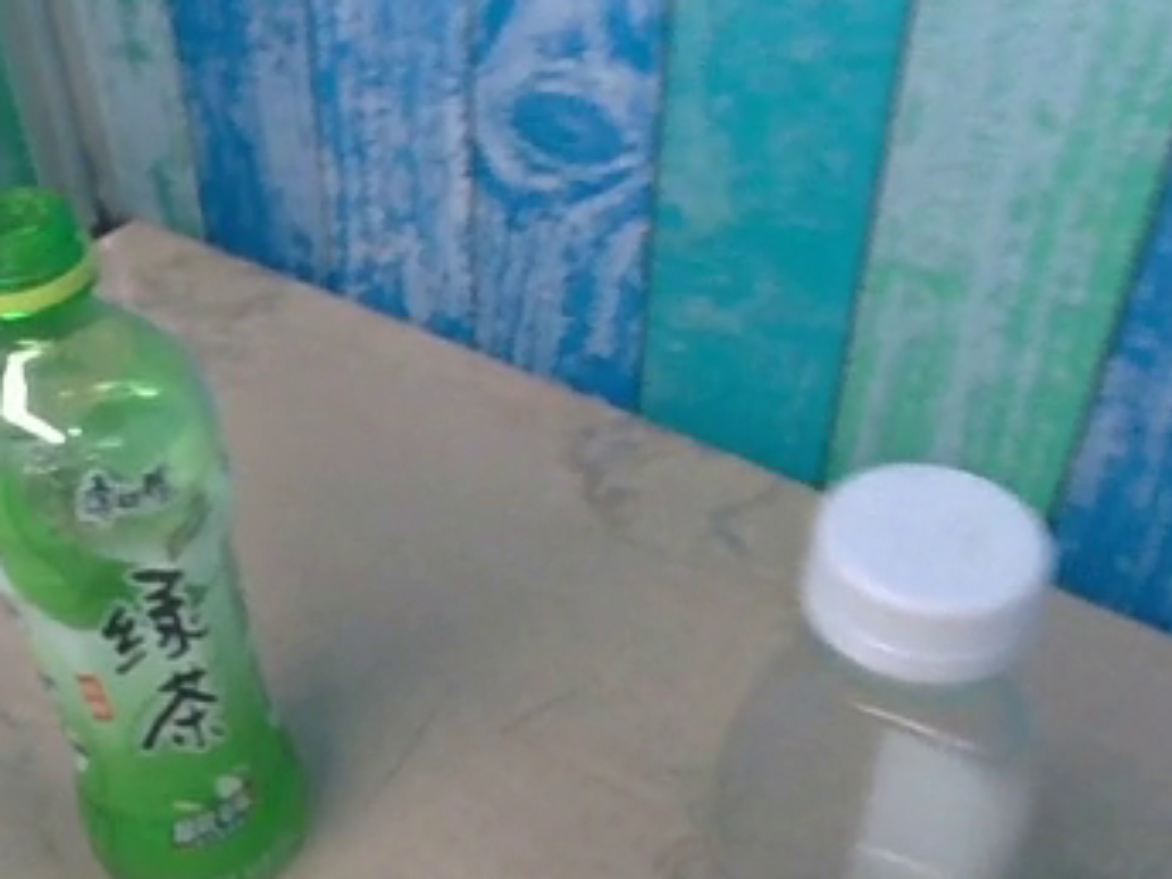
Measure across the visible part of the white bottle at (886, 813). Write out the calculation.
Physical size ≈ 6.0 cm
Endpoints: (722, 750), (1011, 862)
Size in pixels = √((1011 − 722)² + (862 − 750)²) = 310 px
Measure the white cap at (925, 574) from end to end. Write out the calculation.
Physical size ≈ 3.8 cm
Endpoints: (812, 546), (1040, 603)
Size in pixels = √((1040 − 812)² + (603 − 546)²) = 235 px
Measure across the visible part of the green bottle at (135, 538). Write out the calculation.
Physical size ≈ 5.7 cm
Endpoints: (0, 589), (226, 504)
Size in pixels = √((226 − 0)² + (589 − 504)²) = 241 px
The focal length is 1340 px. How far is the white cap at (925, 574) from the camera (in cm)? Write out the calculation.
Depth = focal length × physical size / size in pixels = 1340 × 3.8 / 235 = 21.7 cm
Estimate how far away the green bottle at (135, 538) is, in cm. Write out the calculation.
Depth = focal length × physical size / size in pixels = 1340 × 5.7 / 241 = 31.7 cm
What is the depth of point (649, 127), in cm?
53.4
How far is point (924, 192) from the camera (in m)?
0.48
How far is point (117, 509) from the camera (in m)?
0.30
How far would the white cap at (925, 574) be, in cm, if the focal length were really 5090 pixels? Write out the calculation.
Depth = focal length × physical size / size in pixels = 5090 × 3.8 / 235 = 82.3 cm
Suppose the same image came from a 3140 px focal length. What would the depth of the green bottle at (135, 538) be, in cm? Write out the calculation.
Depth = focal length × physical size / size in pixels = 3140 × 5.7 / 241 = 74.3 cm
